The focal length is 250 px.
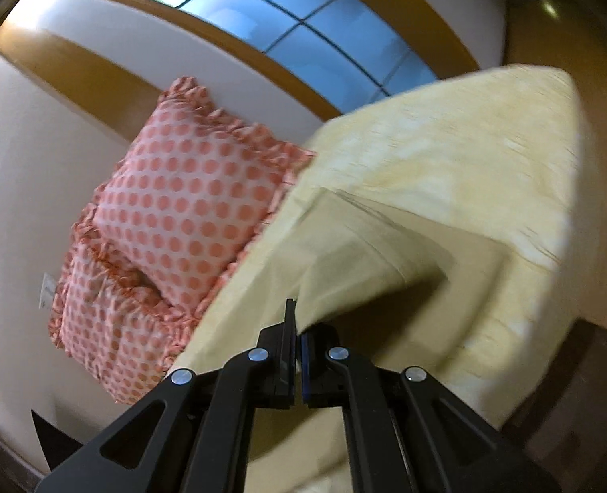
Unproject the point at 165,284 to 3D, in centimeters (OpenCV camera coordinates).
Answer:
(-29.5, 8.3, 46.9)

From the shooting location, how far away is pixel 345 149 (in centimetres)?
30.7

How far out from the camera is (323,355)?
0.274ft

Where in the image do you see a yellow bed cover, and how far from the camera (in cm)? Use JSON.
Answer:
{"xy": [479, 151], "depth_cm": 12.4}

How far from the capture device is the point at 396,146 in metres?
0.211

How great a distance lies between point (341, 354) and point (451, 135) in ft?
0.586

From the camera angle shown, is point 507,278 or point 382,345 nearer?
point 507,278

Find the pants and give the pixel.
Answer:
[363, 255]

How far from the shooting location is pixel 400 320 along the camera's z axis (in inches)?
4.44

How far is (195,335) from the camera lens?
435mm

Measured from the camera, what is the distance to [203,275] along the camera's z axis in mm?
456

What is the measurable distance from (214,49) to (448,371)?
31.62 inches

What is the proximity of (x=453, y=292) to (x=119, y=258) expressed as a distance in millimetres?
700

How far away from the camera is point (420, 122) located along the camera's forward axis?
0.647ft

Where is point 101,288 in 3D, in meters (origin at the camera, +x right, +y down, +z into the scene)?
(-0.526, 0.111, 0.480)

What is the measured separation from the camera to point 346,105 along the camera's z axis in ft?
3.212

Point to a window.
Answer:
(319, 31)

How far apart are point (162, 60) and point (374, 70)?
949 mm

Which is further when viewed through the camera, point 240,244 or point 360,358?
point 240,244
